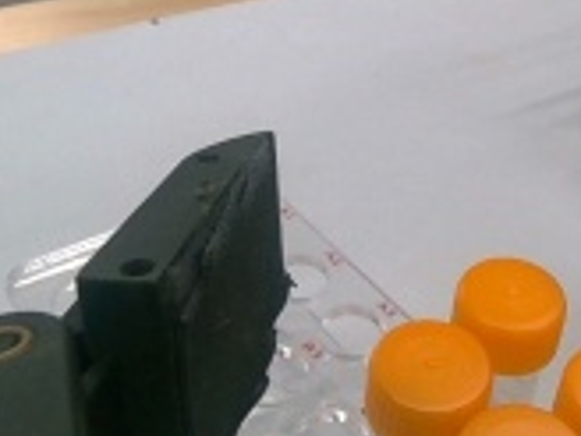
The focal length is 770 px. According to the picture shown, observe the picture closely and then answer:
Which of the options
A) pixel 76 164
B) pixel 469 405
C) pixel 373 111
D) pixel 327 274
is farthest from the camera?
pixel 373 111

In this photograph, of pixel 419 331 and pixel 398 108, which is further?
pixel 398 108

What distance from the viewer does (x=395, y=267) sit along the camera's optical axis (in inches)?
12.58

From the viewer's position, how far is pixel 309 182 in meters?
0.36

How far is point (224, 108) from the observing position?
0.41 metres

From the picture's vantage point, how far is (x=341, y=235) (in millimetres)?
336

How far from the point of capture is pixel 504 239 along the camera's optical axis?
1.086 feet

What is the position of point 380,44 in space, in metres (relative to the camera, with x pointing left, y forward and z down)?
(-0.057, 0.476, -0.109)

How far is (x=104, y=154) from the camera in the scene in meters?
0.38

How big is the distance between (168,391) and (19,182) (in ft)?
1.01

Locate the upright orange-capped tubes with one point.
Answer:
[508,398]

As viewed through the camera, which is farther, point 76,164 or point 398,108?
point 398,108

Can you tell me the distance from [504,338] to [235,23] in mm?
395

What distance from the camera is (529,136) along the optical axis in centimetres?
39.4

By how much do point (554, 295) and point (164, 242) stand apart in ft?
0.28

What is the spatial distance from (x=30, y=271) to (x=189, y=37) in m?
0.28

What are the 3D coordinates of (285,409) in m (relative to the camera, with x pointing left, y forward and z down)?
(0.000, 0.186, 0.045)

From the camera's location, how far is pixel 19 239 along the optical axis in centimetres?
33.6
